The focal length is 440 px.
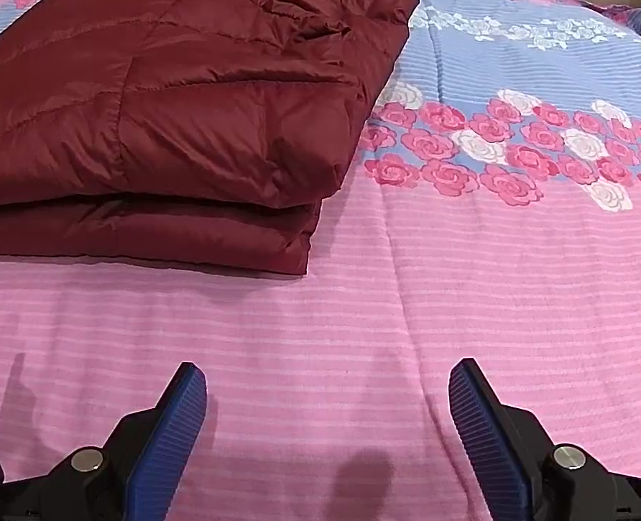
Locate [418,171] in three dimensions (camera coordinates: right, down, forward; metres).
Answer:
(0.051, -0.046, 0.220)

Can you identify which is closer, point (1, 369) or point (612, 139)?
point (1, 369)

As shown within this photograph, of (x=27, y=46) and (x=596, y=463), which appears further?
(x=27, y=46)

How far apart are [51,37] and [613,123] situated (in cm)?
39.6

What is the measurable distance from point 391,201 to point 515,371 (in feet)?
0.32

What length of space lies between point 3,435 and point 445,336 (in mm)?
164

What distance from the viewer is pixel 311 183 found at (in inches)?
5.75

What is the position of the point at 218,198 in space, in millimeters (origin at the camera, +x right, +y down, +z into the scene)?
(-37, -22, 153)

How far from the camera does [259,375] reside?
0.465 ft

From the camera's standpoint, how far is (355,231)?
0.19 metres

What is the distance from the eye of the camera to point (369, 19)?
27.5cm

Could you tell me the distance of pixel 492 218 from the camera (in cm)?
19.7

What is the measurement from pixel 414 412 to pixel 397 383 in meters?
0.01

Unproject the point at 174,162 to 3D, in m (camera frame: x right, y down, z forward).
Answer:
(-0.050, -0.034, 0.143)

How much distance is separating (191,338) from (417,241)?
100 mm

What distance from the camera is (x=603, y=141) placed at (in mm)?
262

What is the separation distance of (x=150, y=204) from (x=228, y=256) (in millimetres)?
37

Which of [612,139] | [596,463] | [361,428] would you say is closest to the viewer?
[596,463]

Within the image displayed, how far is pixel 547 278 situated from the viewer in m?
0.17

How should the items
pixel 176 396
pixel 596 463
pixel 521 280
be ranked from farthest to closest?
pixel 521 280 > pixel 176 396 > pixel 596 463

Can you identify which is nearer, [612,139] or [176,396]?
[176,396]

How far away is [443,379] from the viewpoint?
140 millimetres

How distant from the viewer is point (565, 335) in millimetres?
151
